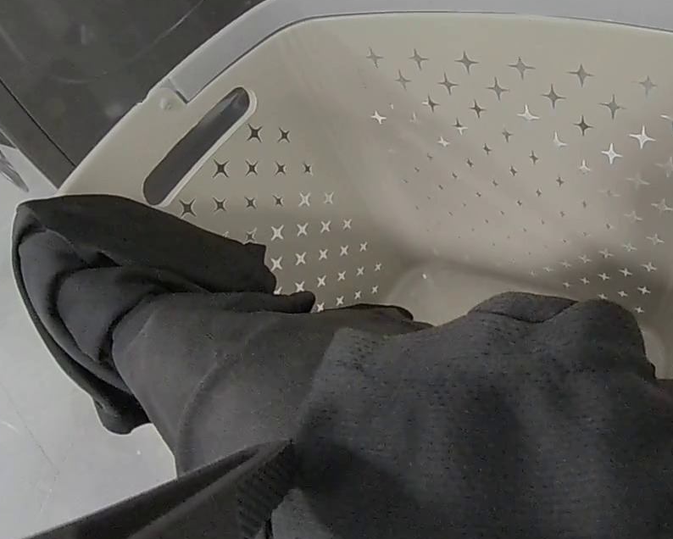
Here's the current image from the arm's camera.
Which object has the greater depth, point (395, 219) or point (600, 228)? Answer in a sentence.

Point (395, 219) is the more distant one.

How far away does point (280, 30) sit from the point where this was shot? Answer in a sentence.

The depth is 334 millimetres.

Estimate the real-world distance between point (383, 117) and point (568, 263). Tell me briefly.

227 millimetres

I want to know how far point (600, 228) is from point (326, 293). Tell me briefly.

284 millimetres

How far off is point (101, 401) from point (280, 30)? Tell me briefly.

Just about 292 millimetres.

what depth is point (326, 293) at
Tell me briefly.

Roughly 480 millimetres.

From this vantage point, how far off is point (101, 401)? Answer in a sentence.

It's about 269 millimetres away.

